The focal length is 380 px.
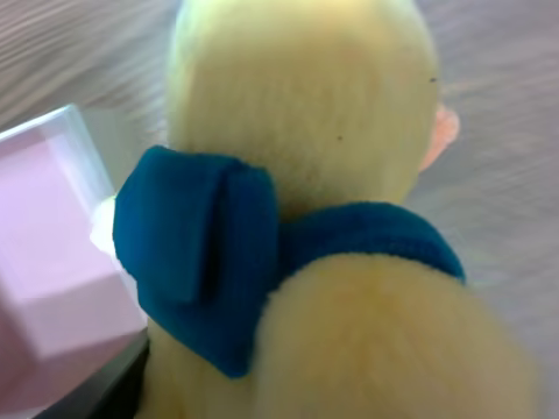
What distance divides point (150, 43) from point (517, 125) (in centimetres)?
26.6

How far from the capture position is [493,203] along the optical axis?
0.978 feet

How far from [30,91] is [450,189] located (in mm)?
326

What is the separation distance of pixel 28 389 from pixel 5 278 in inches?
3.88

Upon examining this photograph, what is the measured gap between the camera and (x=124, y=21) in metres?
0.257

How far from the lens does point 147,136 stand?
0.924 ft

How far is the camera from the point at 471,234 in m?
0.306

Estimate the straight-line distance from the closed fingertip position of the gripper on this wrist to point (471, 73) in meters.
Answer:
0.257

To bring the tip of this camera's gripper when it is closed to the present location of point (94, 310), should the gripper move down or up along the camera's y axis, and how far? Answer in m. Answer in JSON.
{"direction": "down", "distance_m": 0.057}

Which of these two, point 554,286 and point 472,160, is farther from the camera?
point 554,286

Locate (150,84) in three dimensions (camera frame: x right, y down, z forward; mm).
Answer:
(-95, -92, 270)

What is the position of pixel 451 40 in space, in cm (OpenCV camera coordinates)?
(11.5, -11.4, 26.3)

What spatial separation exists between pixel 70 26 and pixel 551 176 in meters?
0.366

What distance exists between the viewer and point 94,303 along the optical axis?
326 mm

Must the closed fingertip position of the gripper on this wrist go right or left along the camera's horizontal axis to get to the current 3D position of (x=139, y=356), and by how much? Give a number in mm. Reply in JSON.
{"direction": "left", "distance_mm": 19}

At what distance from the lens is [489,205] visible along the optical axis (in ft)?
0.980

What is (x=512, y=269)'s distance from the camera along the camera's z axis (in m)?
0.315

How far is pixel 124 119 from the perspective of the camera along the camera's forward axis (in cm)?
27.7

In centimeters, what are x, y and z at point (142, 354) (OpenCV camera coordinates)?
(-2.7, 2.9, 7.3)

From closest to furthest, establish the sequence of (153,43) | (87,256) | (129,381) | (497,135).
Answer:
(129,381)
(153,43)
(497,135)
(87,256)

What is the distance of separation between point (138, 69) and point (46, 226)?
154 mm

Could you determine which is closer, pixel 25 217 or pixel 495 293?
pixel 25 217

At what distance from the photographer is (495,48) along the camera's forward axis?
0.867 feet

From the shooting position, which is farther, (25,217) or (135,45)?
(25,217)

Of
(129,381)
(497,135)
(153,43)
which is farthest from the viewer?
(497,135)

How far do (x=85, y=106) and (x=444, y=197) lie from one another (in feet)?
0.920

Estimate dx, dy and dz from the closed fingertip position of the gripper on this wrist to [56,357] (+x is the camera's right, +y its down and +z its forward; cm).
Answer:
(-20.7, 10.9, 25.1)
